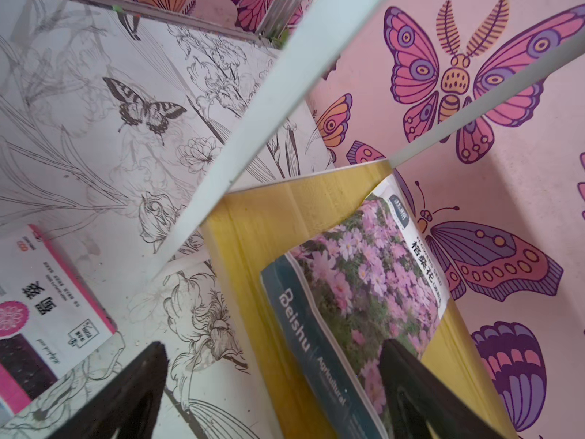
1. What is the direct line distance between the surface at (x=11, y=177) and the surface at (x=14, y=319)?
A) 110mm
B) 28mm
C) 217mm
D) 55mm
A)
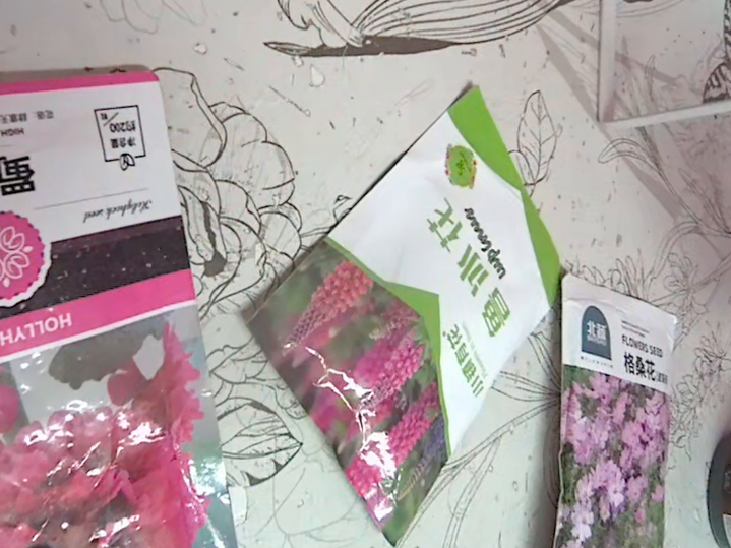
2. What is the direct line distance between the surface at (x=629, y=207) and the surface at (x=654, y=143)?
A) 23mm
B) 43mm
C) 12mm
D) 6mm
B)
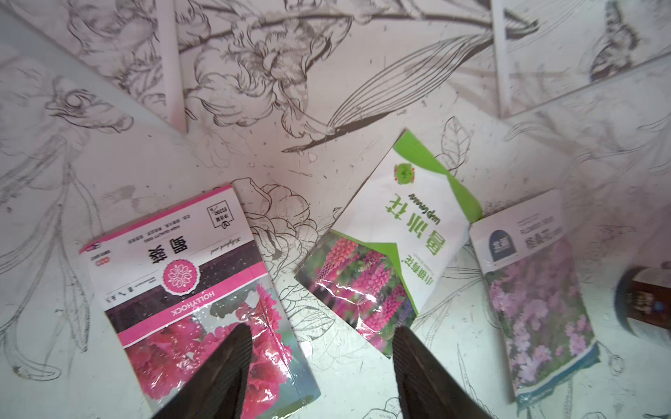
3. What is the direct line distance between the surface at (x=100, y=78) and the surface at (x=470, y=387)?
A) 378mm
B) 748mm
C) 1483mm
A)
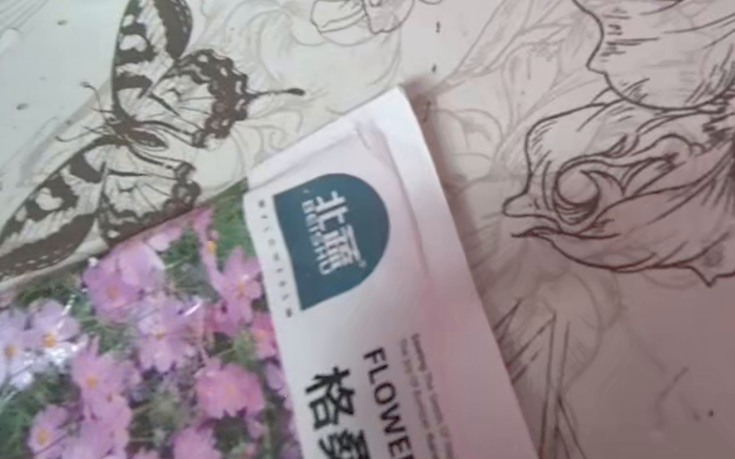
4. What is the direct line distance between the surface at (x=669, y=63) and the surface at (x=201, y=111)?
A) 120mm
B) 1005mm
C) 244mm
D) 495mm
A)
